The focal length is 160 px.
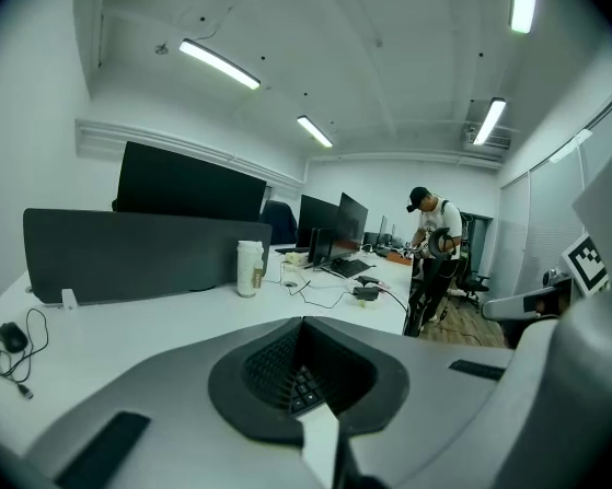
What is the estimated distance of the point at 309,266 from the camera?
1079mm

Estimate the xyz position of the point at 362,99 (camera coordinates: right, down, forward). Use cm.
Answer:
(116.0, -286.3, 253.2)

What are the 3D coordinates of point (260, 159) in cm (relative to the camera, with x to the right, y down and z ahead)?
(-110.8, -208.0, 364.9)

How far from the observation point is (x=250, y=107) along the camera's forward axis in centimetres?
280.6

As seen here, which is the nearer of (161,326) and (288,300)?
(161,326)

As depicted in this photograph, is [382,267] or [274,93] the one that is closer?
[382,267]

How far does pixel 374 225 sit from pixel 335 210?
2890 mm

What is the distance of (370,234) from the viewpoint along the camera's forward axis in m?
2.094

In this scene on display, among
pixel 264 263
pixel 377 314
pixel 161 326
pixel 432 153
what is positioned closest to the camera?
pixel 161 326

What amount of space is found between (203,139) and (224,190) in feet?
9.998

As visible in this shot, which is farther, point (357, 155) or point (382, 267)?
point (357, 155)

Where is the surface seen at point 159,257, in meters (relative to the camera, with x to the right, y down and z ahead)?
(-0.419, 0.042, 0.378)

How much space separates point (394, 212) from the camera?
12.343 feet

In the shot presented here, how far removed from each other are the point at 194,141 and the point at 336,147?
3787mm

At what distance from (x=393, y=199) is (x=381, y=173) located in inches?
31.71

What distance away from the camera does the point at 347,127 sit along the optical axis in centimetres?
358.7

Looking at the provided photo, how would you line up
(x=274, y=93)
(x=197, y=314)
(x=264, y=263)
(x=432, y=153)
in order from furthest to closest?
(x=432, y=153)
(x=274, y=93)
(x=264, y=263)
(x=197, y=314)

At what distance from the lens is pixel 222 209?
0.652 m

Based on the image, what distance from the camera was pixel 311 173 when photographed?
5028mm

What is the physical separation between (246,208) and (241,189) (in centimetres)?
9.5

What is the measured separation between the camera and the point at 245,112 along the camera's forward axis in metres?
2.909

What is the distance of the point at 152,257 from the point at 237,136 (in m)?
3.708

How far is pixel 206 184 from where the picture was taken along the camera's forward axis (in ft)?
1.831
